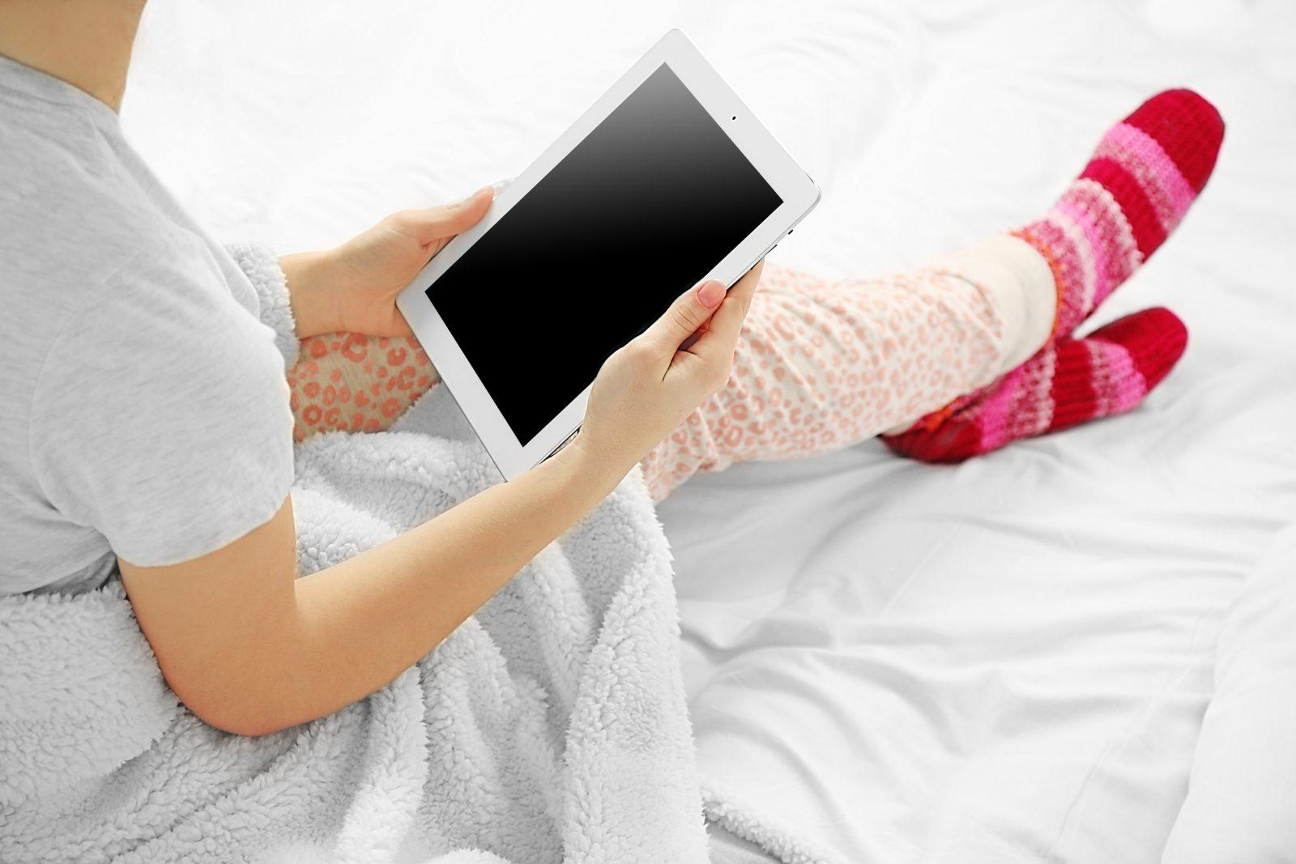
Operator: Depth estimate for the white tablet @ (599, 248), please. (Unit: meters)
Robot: 0.848 meters
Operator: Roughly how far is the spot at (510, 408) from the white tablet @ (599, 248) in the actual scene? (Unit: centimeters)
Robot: 10.0 centimeters
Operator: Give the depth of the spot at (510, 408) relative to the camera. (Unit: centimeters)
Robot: 84.7 centimeters
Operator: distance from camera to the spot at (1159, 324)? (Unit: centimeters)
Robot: 110.1 centimeters
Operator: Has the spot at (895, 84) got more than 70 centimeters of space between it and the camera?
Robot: yep
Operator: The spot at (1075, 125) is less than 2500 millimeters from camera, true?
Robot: yep
